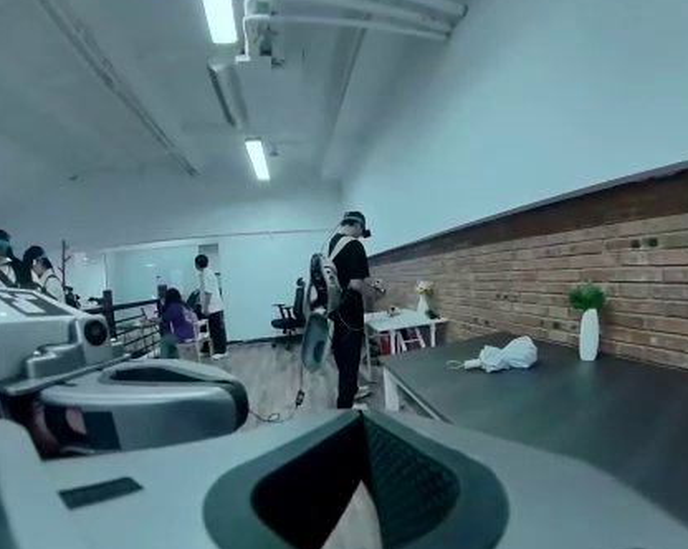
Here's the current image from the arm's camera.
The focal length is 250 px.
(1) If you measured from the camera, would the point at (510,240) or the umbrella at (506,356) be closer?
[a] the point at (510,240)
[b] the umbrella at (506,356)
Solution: [b]
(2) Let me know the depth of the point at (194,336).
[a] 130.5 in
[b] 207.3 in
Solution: [a]
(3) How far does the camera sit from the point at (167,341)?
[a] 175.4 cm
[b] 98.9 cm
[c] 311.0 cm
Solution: [c]
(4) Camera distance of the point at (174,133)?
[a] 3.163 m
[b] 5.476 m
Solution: [a]
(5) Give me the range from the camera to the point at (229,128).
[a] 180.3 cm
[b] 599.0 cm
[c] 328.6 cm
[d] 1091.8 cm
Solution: [c]
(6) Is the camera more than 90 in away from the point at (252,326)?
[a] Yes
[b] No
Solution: [a]
